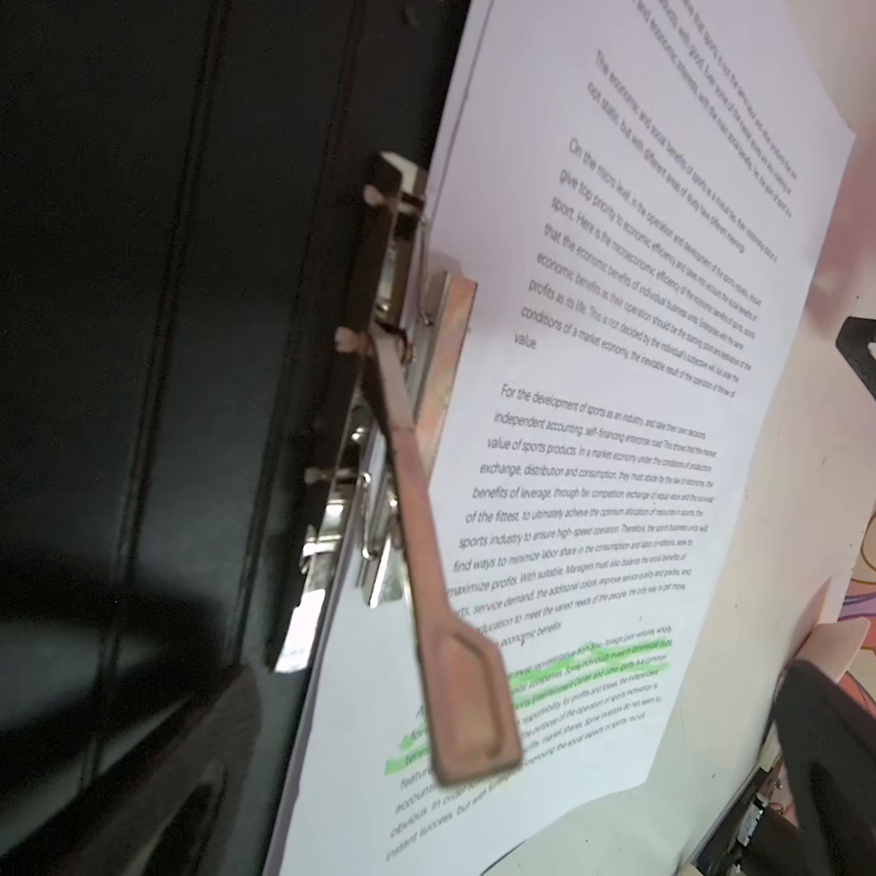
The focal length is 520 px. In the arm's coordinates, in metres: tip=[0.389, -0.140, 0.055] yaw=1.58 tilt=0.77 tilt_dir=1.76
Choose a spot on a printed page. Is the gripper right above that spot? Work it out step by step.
Printed page: at (646, 137)
Spot straight below the gripper: (386, 593)
Gap right in the picture ≈ 0.092 m
Gap up in the picture ≈ 0.096 m
Picture right, in the arm's axes = (cos(yaw), sin(yaw)) = (cos(1.58), sin(1.58)) = (-0.009, 1.000)
Picture up, in the arm's axes = (-sin(yaw), cos(yaw)) = (-1.000, -0.009)
Move = gap right * picture right + gap up * picture up = 0.092 * (-0.009, 1.000) + 0.096 * (-1.000, -0.009) = (-0.097, 0.091) m
Target = tip + move = (0.389, -0.140) + (-0.097, 0.091) = (0.292, -0.049) m
Distance to move = sqrt((-0.097)^2 + 0.091^2) = 0.133 m
Lined up (within 0.02 m)? 0.133 >= 0.02, so no
